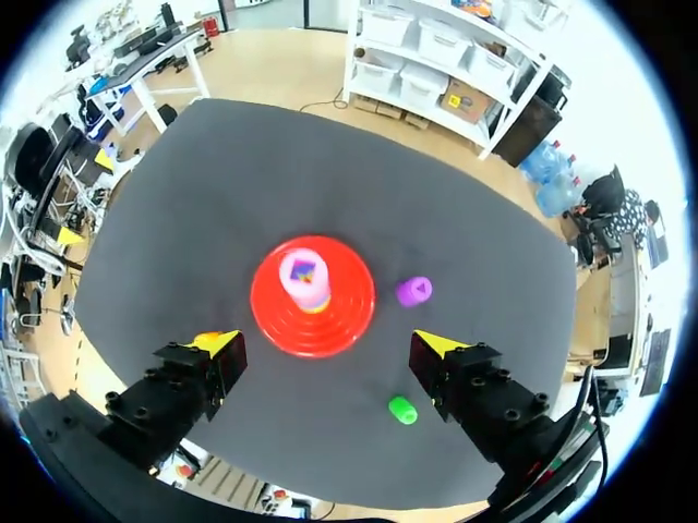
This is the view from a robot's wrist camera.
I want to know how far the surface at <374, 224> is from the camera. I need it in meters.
0.360 m
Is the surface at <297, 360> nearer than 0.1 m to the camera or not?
no
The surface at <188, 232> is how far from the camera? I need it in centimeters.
34.3 cm
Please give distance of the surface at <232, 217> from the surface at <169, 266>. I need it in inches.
5.7 in
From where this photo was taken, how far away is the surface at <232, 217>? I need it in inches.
13.9 in
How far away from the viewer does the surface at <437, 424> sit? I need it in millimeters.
267 mm
